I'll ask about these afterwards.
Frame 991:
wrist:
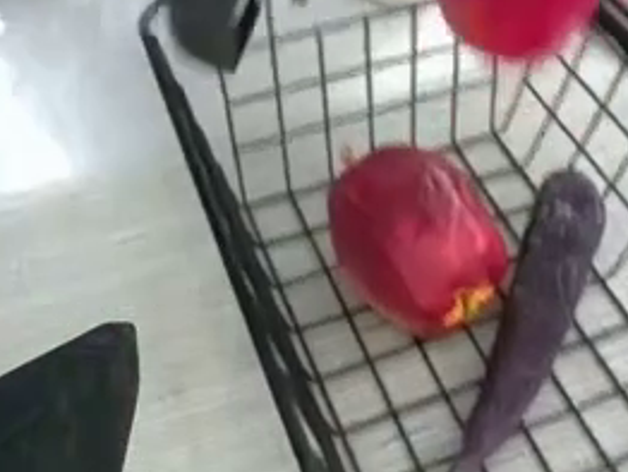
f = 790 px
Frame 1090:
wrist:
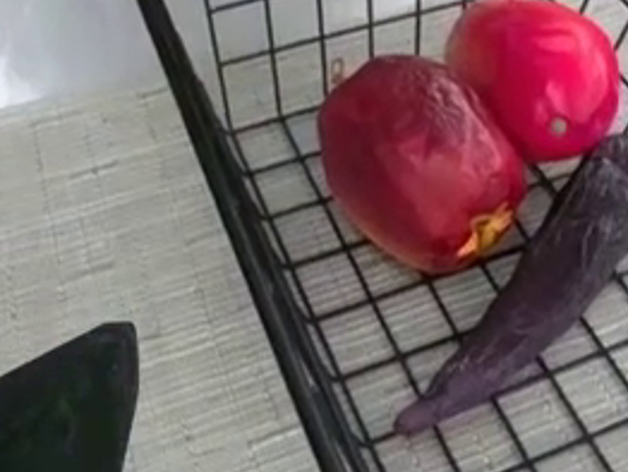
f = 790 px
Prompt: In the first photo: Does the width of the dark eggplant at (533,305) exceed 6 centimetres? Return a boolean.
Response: False

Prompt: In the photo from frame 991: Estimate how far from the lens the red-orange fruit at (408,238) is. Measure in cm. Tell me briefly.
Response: Its depth is about 33.6 centimetres.

